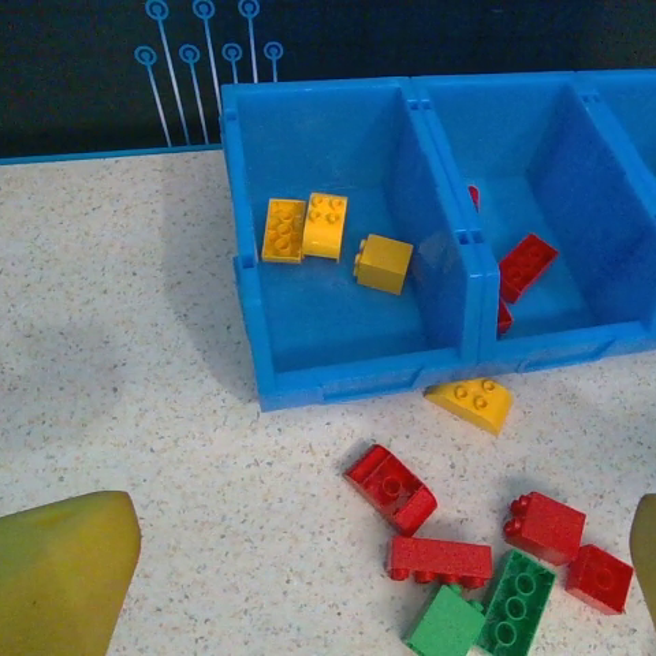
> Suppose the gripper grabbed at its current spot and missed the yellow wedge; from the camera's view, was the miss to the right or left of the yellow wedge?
Left
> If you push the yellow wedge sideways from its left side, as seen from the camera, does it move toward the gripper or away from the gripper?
Away from the gripper
